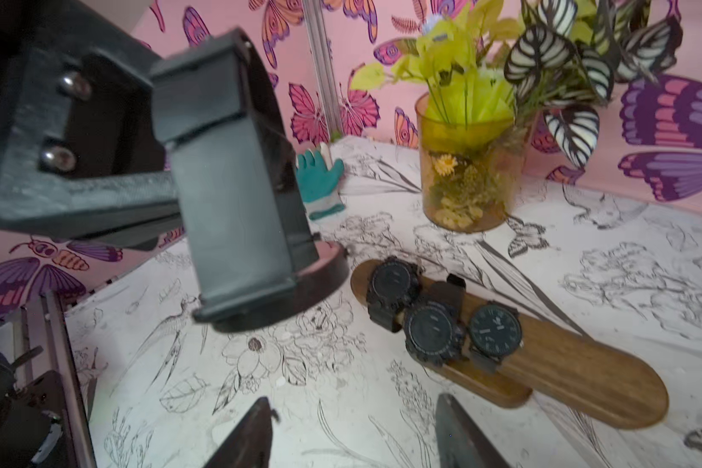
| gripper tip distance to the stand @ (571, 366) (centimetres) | 20.3 |
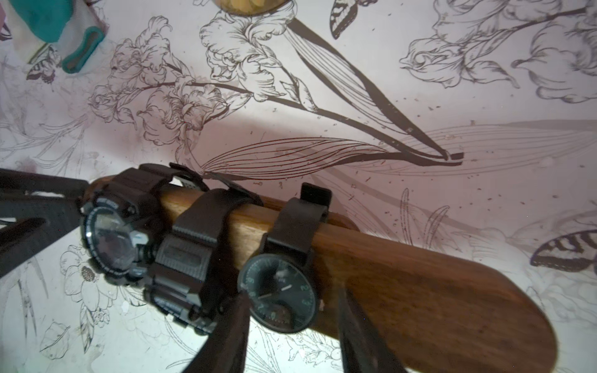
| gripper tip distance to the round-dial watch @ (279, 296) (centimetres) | 0.7 |
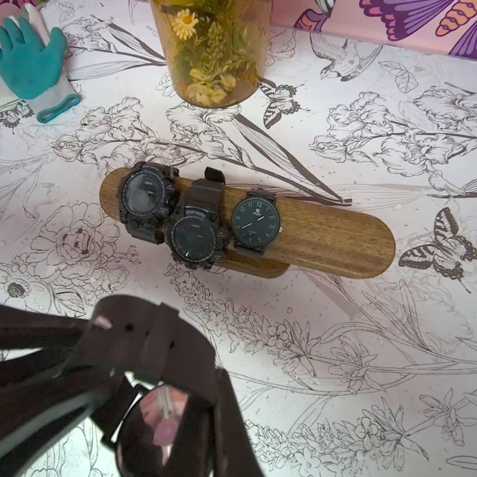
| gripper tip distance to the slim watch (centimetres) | 14.1 |
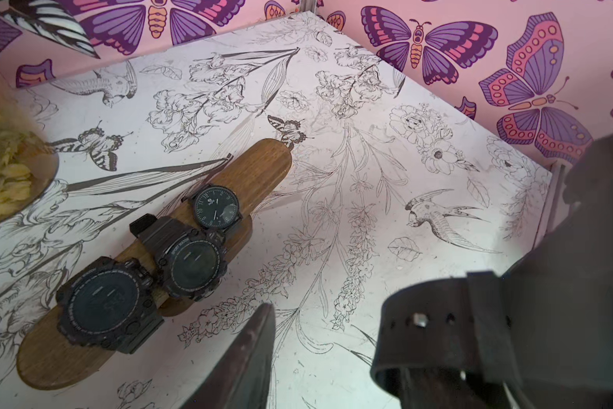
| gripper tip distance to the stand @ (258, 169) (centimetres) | 22.2 |
